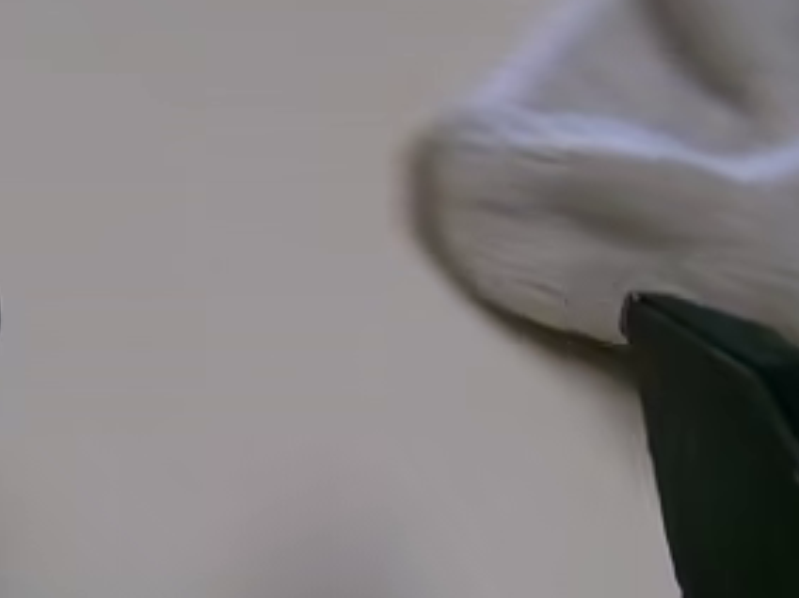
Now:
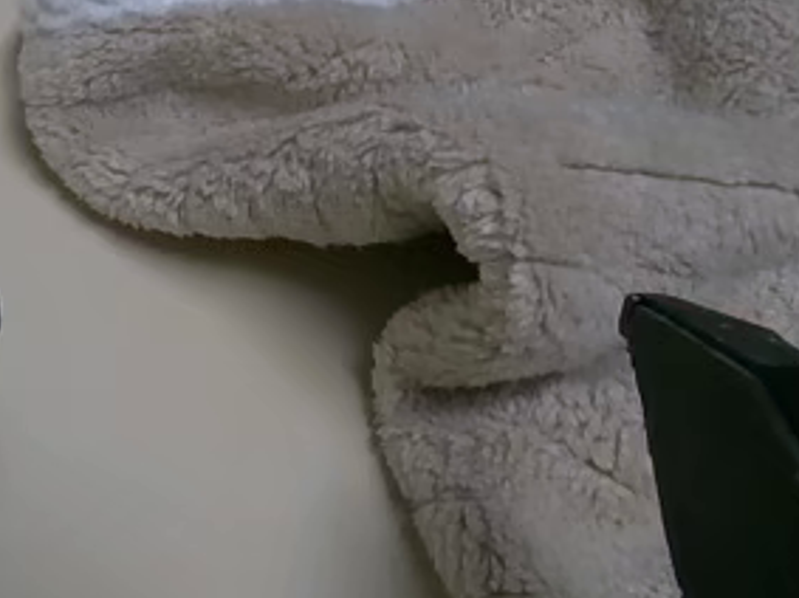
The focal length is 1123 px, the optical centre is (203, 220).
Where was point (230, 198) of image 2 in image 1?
[610, 306]
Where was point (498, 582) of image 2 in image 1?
out of view
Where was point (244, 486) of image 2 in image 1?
[586, 545]
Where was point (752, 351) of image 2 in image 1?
on the gripper
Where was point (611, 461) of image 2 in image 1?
out of view
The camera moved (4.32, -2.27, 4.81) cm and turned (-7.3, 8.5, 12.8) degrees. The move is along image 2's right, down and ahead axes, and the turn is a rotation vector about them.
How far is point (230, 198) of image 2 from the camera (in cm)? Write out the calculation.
In image 1: (610, 306)
Lens distortion: small
Without the rotation = (610, 306) rotated by (7.3, -8.5, -12.8) degrees = (425, 92)
Parallax in x = 425 - 230 = 195 px
Pixels from centre = 425 - 203 = 222 px
Depth = (focal length · move right - pixels from centre · move ahead) / parallax = (1123 · 4.32 - 222 · 4.81) / 195 = (4851.36 - 1067.82) / 195 = 3783.54 / 195 = 19.4 cm
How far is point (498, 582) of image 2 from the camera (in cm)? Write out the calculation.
In image 1: out of view, so can't triangulate
Estimated depth ≈ 16.4 cm
